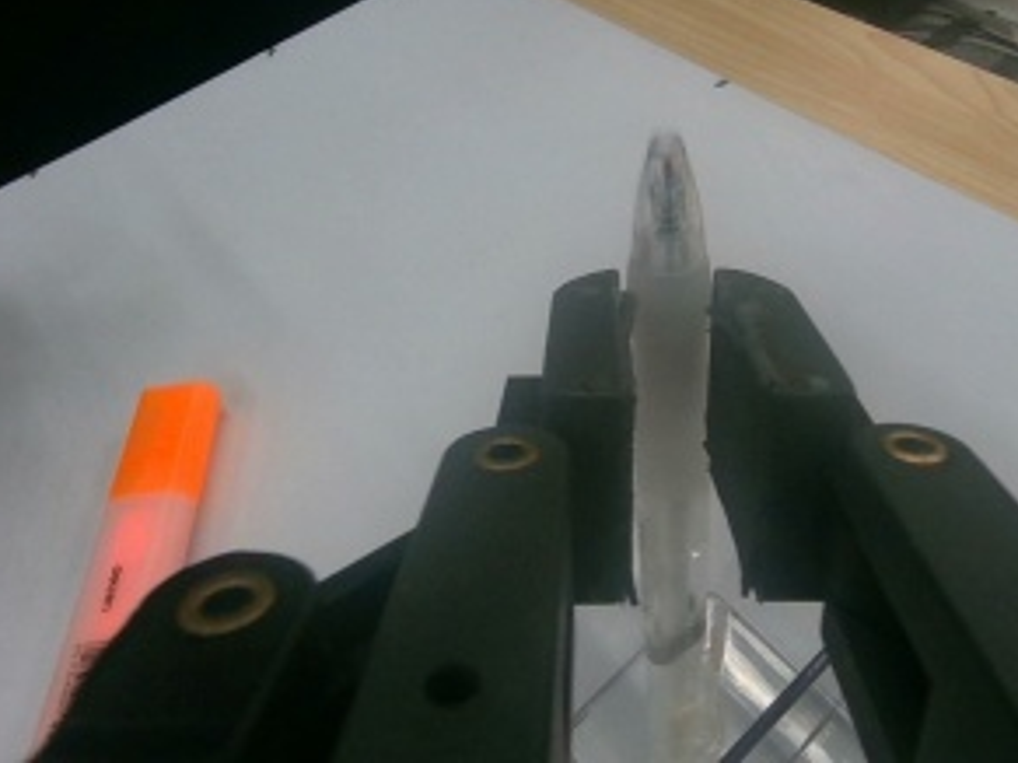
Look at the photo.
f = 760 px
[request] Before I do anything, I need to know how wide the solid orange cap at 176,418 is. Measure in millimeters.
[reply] about 25 mm
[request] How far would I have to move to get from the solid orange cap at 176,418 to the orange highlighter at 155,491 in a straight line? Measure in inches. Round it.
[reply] about 1 in
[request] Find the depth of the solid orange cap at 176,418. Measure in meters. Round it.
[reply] about 0.24 m
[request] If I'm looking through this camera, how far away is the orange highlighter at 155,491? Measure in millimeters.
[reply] about 221 mm
